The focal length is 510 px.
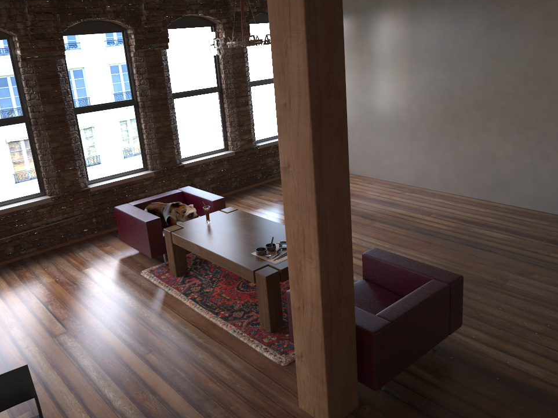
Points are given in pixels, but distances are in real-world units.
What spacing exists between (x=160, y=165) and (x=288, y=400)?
4703 millimetres

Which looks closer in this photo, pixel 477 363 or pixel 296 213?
pixel 296 213

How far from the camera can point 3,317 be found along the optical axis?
202 inches

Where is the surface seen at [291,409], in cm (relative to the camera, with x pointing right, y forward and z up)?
(9, 361, -137)

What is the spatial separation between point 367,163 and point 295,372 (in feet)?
17.6

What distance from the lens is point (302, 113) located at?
278 cm

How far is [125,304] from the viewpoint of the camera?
204 inches

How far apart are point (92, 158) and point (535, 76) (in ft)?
19.2

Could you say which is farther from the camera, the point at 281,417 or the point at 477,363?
the point at 477,363

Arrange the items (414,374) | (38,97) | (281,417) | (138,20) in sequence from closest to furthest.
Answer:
(281,417) → (414,374) → (38,97) → (138,20)

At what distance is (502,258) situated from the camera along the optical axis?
18.1 feet

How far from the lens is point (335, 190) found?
2.98 m

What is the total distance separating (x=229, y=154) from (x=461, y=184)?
360cm

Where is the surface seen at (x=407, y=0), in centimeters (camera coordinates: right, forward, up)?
(186, 728, 301)

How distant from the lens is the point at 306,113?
9.03 ft

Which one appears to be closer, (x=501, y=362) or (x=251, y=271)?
(x=501, y=362)

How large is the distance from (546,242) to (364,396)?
3353 mm

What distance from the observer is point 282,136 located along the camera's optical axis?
9.70ft

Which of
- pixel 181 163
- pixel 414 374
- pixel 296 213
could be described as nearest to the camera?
pixel 296 213

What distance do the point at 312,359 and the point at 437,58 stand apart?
5343 mm

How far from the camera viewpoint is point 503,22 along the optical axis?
6.36 meters

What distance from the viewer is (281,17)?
2.69m

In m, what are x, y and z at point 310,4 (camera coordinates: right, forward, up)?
(0.16, 2.57, 1.04)
